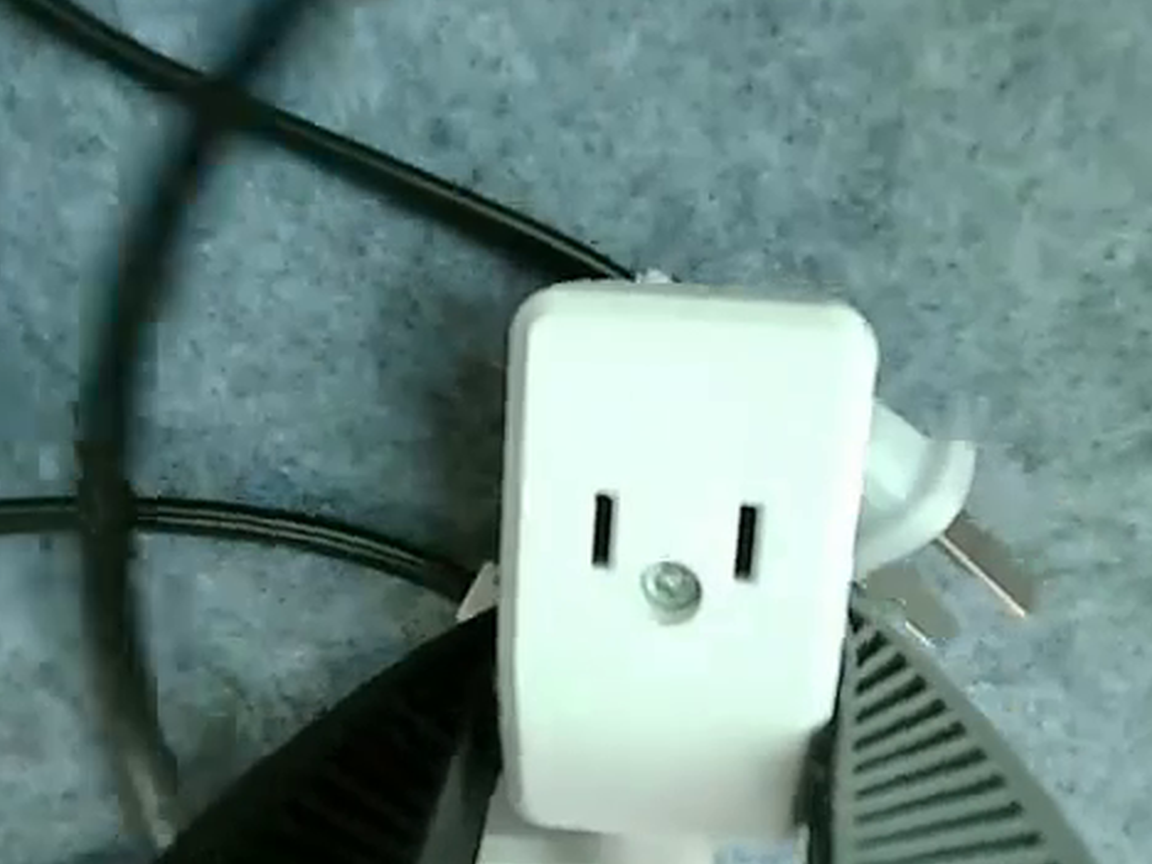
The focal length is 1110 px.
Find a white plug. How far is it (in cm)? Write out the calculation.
Location: (685, 419)
Edges: (504, 583), (845, 605)
Size in pixels = sqrt((845 - 504)^2 + (605 - 583)^2) = 342 px
Real size: about 3.1 cm
Distance from the camera = focal length * real size / size in pixels = 1110 * 3.1 / 342 = 10.1 cm
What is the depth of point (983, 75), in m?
0.104
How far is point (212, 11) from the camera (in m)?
0.101
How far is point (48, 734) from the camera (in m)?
0.131
